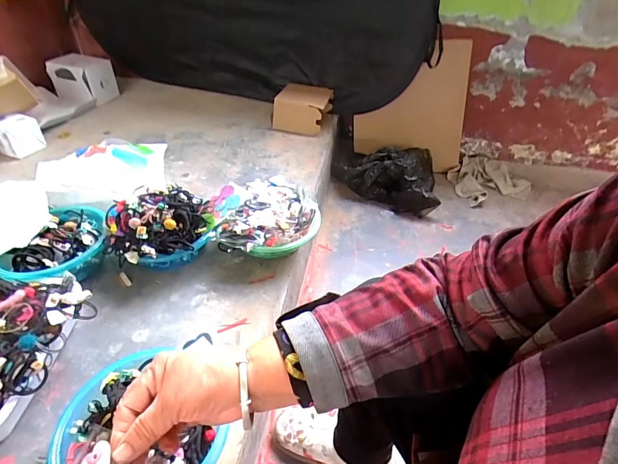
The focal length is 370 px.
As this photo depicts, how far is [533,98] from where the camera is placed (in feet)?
4.785

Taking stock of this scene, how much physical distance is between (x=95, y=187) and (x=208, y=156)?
1.353ft

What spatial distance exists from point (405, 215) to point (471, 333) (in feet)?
3.444

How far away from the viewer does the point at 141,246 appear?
734mm

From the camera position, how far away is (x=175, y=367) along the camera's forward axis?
0.304 meters

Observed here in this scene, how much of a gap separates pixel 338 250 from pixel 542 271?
945 millimetres

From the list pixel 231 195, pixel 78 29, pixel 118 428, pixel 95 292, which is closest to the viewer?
pixel 118 428

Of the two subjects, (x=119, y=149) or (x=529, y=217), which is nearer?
(x=119, y=149)

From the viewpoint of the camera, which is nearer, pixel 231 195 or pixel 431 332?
pixel 431 332

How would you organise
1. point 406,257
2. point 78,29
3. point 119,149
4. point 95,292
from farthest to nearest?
point 78,29
point 406,257
point 119,149
point 95,292

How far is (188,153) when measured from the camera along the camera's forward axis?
1283 millimetres

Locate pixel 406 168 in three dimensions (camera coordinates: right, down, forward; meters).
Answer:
(0.344, -0.223, 1.318)

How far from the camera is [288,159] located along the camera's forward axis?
1248mm

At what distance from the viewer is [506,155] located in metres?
1.623

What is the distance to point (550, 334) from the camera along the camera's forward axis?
25.3 centimetres

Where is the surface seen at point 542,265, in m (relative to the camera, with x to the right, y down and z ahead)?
(0.161, 0.023, 0.257)

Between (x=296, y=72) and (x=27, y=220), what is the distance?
1106 mm

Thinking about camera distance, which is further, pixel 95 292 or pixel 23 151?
pixel 23 151

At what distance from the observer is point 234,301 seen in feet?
2.538

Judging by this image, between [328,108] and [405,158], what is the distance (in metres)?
0.383

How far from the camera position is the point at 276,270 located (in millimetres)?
839

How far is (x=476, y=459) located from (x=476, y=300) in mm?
112

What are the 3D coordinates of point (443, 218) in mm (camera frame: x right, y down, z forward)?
(482, -48, 1331)
